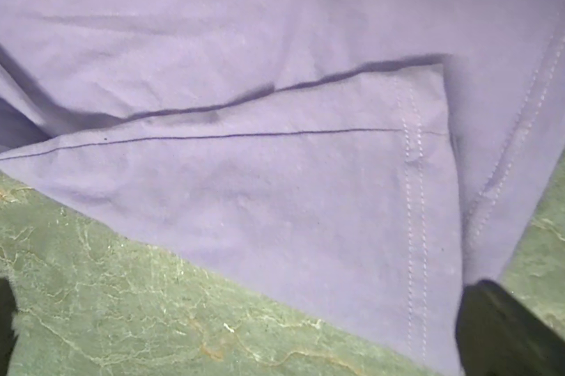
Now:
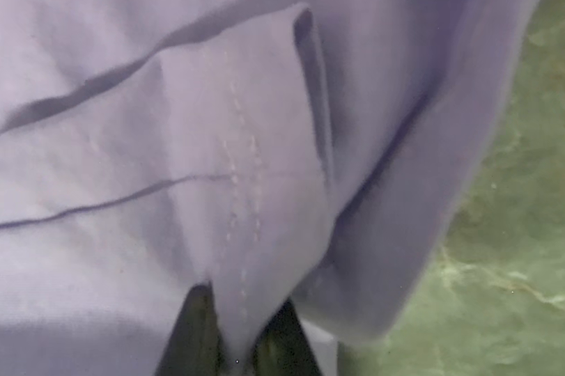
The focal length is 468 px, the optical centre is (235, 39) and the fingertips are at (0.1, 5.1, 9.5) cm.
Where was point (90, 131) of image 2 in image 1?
[324, 98]
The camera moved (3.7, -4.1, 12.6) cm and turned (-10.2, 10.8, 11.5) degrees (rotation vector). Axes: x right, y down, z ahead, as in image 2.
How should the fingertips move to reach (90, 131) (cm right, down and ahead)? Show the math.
Match in image 1: (324, 98)
Lens distortion: small
Corrected for the turn = (324, 98) rotated by (10.2, -10.8, -11.5) degrees = (236, 5)
Parallax in x = 236 - 90 = 146 px
Pixels from centre = 236 - 235 = 1 px
Depth = (focal length * move right - pixels from centre * move ahead) / parallax = (468 * 3.7 - 1 * 12.6) / 146 = (1731.6 - 12.6) / 146 = 1719 / 146 = 11.8 cm
Right of the camera = (x - centre x) * depth / focal length = (90 - 235) * 11.8 / 468 = -3.7 cm
Down from the camera = (y - centre y) * depth / focal length = (131 - 39) * 11.8 / 468 = 2.3 cm
Offset = (right, down, depth) - fingertips = (-3.7, 2.3, 11.8) - (0.1, 5.1, 9.5) = (-3.8, -2.8, 2.3) cm
Between the fingers? no
